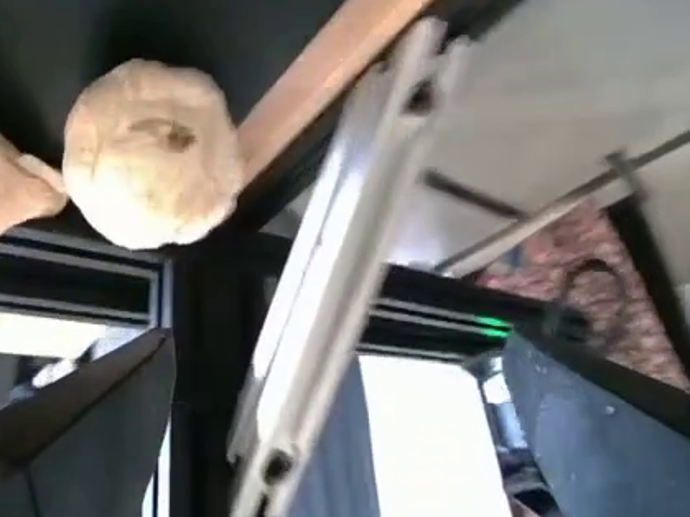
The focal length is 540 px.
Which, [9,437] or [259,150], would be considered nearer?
[9,437]

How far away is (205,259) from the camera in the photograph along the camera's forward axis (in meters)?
0.195

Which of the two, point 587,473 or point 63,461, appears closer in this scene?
point 63,461

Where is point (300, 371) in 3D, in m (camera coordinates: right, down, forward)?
(-0.013, 0.033, 0.154)

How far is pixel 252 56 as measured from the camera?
14.5cm

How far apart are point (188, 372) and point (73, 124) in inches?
3.58

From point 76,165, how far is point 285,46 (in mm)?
65

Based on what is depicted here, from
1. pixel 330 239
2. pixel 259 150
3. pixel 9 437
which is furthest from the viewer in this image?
pixel 259 150

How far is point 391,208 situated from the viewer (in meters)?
0.152

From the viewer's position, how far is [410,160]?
0.496 ft

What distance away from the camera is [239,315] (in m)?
0.193

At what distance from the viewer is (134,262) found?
7.70 inches

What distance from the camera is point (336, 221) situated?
0.492 ft

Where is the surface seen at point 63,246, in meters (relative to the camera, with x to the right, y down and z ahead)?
(-0.101, -0.004, 0.183)

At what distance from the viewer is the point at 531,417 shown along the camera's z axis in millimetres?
99

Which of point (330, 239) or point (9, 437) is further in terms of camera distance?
point (330, 239)

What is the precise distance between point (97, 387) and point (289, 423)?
9.3 cm

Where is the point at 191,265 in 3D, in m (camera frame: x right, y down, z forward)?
(-0.056, 0.003, 0.191)

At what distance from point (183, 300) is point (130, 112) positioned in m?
0.085

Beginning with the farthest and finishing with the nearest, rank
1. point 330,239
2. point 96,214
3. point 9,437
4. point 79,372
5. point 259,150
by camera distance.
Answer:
point 259,150 > point 330,239 > point 96,214 > point 79,372 > point 9,437

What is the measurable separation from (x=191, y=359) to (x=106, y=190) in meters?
0.080

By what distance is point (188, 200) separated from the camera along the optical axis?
11.9 cm

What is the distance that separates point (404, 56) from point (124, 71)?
7.3cm
